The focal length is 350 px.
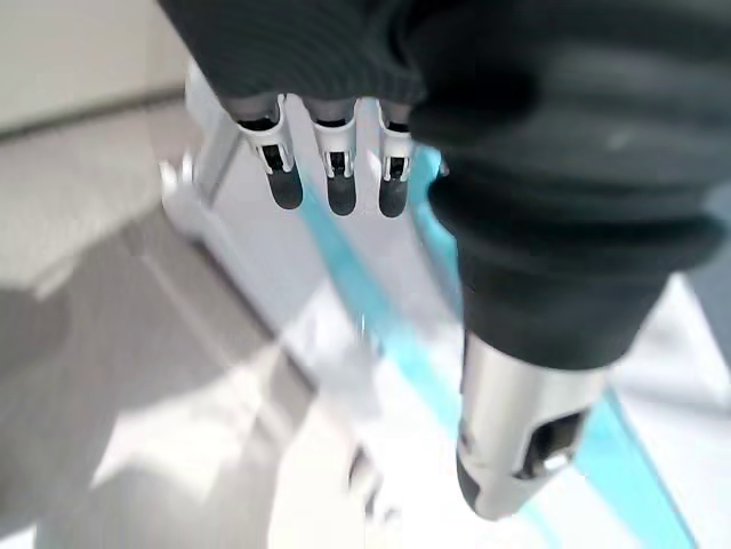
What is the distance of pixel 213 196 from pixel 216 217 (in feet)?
0.08

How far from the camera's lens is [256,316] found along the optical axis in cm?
60.5

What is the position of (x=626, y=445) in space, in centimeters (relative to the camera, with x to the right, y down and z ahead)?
(15.4, 8.4, 20.3)

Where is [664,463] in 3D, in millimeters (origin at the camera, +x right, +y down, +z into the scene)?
(167, 89, 192)

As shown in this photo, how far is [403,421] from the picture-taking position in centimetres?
39.7

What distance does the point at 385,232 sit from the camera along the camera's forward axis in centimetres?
22.3

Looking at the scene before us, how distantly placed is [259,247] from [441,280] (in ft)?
0.66

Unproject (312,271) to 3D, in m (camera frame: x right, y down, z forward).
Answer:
(-0.041, -0.026, 0.312)

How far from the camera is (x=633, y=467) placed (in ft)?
0.69

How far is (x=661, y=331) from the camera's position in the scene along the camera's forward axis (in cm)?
14.9

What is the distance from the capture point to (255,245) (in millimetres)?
349

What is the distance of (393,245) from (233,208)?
7.37 inches

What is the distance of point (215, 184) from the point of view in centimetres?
33.8

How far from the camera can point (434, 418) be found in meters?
0.34

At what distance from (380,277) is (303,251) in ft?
0.27

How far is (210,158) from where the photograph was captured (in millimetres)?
319
